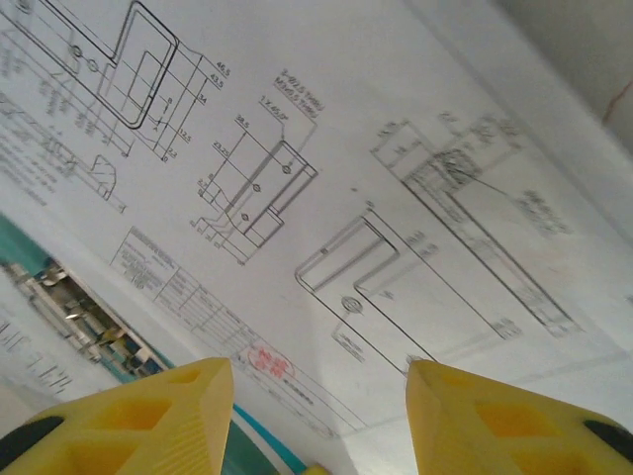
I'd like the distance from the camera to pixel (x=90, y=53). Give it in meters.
0.131

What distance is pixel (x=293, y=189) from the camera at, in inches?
5.1

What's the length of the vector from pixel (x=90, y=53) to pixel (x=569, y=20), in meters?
0.140

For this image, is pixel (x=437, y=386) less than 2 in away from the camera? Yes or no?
no

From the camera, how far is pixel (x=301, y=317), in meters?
0.161

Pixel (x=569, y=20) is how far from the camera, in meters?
0.081

